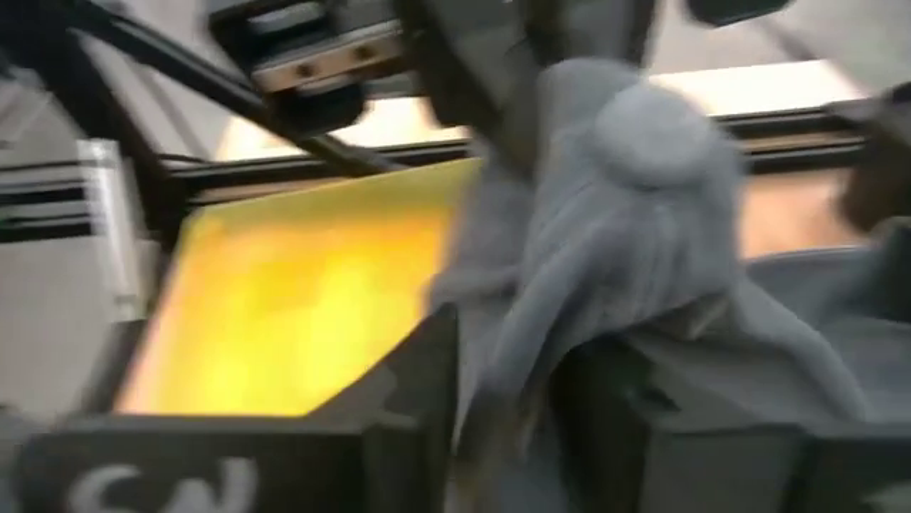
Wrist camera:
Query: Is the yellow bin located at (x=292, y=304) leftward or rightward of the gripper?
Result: left
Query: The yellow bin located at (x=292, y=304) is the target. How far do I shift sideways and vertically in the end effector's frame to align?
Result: Left 15.1 cm / down 12.2 cm.
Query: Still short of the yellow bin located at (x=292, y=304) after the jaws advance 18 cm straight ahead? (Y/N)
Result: Y.
